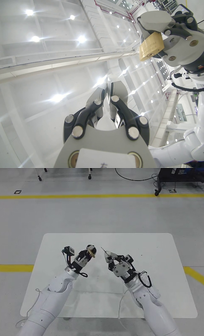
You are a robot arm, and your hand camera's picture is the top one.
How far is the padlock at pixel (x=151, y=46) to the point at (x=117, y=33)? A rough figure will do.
158 in
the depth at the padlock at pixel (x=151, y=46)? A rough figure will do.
5 in
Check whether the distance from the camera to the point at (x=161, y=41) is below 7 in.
yes
